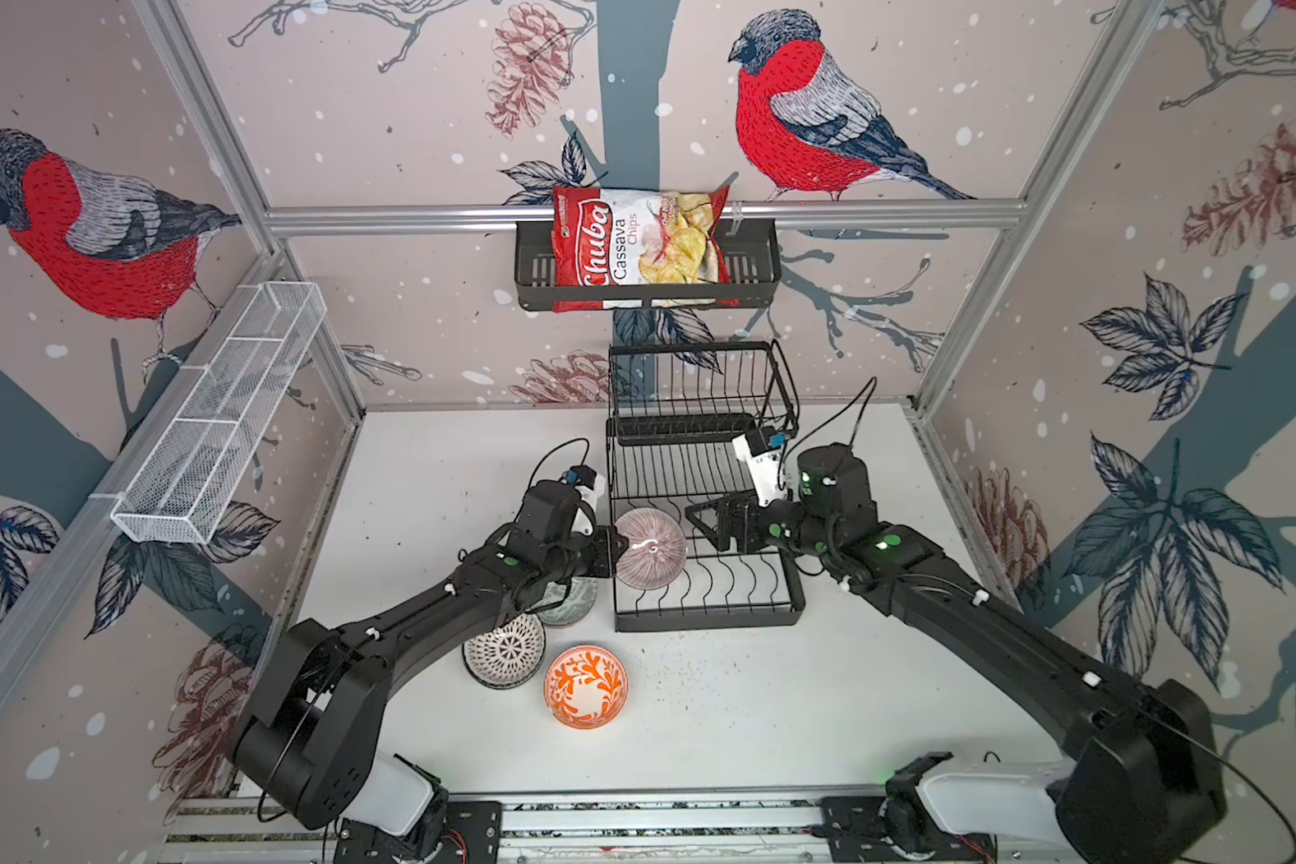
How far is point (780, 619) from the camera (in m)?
0.91
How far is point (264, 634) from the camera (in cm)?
96.6
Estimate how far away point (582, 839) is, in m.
0.76
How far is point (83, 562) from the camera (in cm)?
59.9
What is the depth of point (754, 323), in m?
1.15
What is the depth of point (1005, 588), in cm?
101.9
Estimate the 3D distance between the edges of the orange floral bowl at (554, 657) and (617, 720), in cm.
12.2
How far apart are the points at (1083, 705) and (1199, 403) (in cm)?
47.2
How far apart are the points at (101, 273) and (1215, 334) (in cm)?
123.9
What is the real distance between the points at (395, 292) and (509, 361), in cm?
24.5
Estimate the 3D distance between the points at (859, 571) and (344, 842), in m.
0.69
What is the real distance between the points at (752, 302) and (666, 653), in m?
0.56
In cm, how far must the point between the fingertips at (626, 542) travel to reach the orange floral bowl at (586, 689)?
21.8
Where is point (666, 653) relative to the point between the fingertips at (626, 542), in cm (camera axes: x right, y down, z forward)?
6.0, 17.1, 2.9
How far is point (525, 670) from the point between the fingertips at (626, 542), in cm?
22.6
